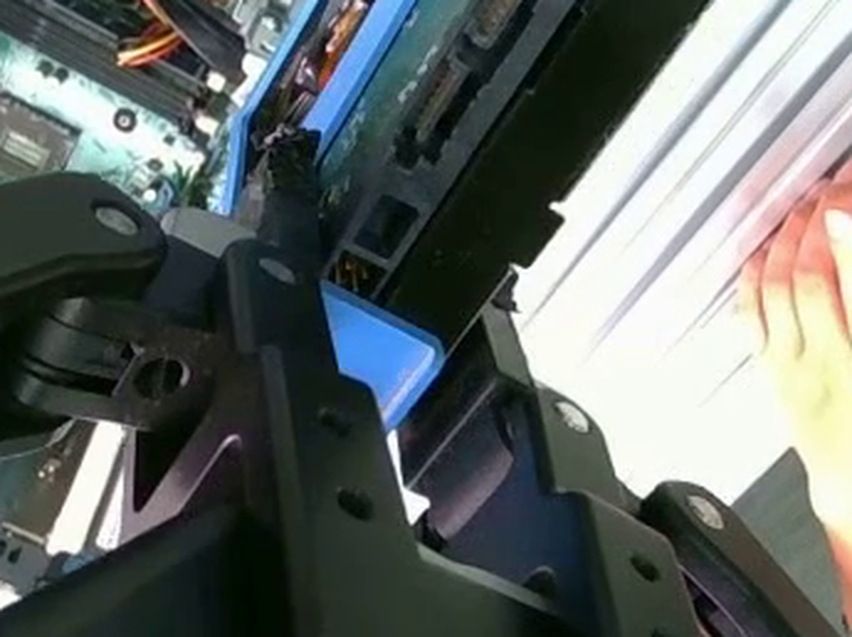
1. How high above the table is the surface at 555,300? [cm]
0.0
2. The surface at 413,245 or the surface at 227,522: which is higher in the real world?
surface at 227,522
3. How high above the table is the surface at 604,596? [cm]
40.0
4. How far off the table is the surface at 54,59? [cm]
1.9
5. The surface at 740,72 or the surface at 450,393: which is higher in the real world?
surface at 450,393
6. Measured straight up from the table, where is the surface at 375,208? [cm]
34.2
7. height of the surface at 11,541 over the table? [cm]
12.7
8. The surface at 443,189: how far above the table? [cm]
34.7
